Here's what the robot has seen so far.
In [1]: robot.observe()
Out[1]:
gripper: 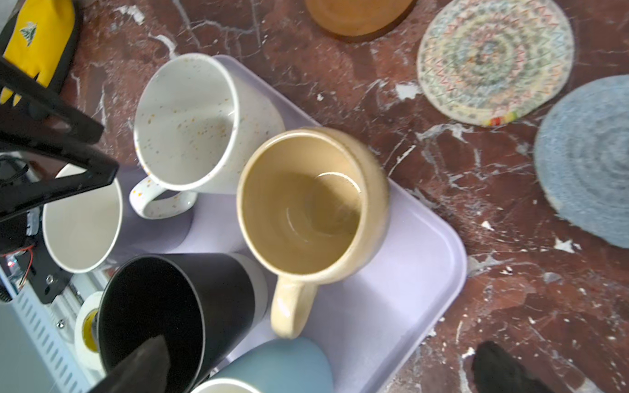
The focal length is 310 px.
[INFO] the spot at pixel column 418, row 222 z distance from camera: 9.8 inches
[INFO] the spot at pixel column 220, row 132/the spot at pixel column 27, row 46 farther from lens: the spot at pixel column 27, row 46
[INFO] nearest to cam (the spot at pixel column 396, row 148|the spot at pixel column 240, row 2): the spot at pixel column 396, row 148
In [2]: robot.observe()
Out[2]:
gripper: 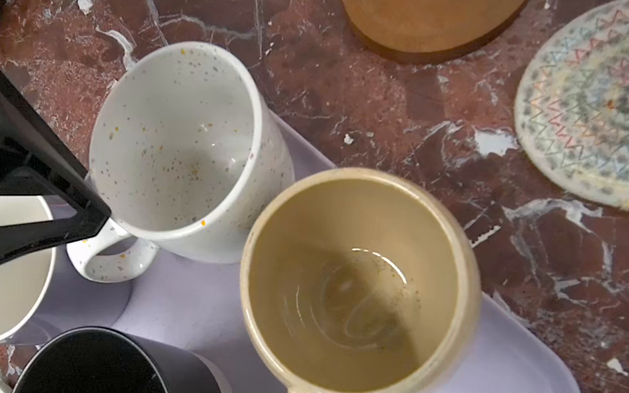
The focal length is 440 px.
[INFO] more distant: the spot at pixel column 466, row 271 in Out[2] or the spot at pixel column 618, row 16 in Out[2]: the spot at pixel column 618, row 16 in Out[2]
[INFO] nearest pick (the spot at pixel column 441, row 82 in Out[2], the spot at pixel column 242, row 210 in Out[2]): the spot at pixel column 242, row 210 in Out[2]
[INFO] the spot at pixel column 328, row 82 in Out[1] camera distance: 11.1 inches
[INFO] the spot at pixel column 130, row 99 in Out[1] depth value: 14.2 inches
